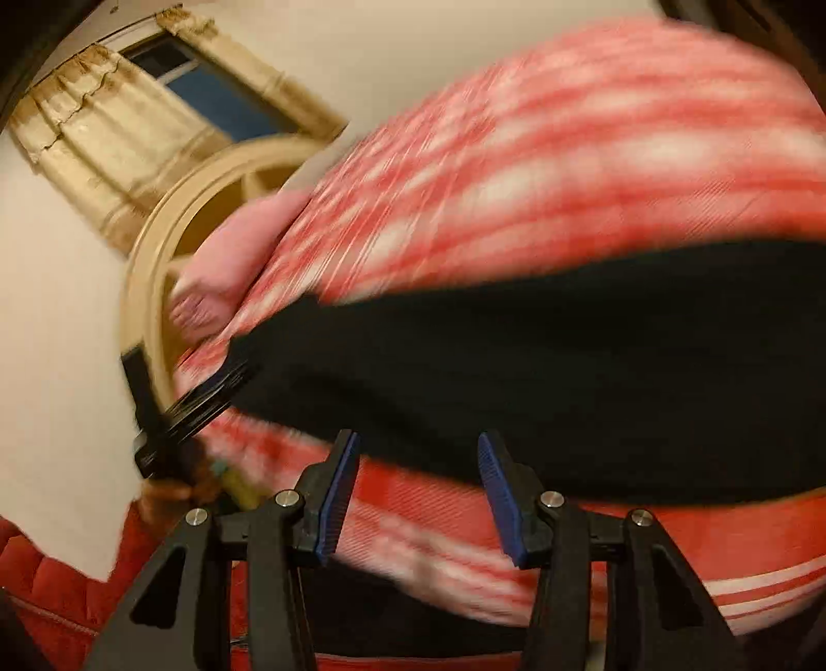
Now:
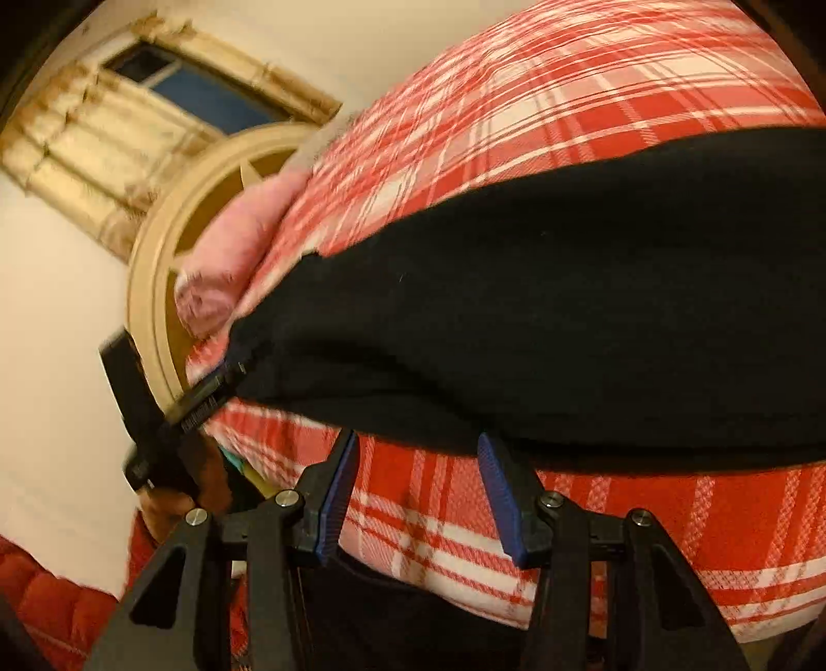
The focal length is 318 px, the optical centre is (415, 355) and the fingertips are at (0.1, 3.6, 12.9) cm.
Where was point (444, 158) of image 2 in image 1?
[443, 211]
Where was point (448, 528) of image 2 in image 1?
[444, 538]
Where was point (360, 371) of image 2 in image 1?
[352, 406]
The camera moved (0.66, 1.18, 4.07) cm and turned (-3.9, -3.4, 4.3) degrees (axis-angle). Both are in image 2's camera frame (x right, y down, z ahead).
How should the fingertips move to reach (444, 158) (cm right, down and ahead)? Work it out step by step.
Match in image 1: (443, 211)
Lens distortion: too large to triangulate
Depth ≈ 25.3 cm
Right of the camera ≈ 2.7 cm
Down from the camera ≈ -18.2 cm
From the fingertips = (right, down, depth) - fingertips = (2.7, -18.2, 25.3) - (0.1, 3.6, 12.9) = (2.6, -21.8, 12.4) cm
Is that point where the fingertips would close? no
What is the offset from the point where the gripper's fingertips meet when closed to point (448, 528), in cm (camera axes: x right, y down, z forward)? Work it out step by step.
Match in image 1: (444, 538)
Lens distortion: too large to triangulate
Depth ≈ 12.7 cm
Right of the camera ≈ 1.5 cm
Down from the camera ≈ 7.8 cm
From the fingertips = (right, down, depth) - fingertips = (1.5, 7.8, 12.7) - (0.1, 3.6, 12.9) = (1.4, 4.2, -0.2) cm
Is that point where the fingertips would close? no
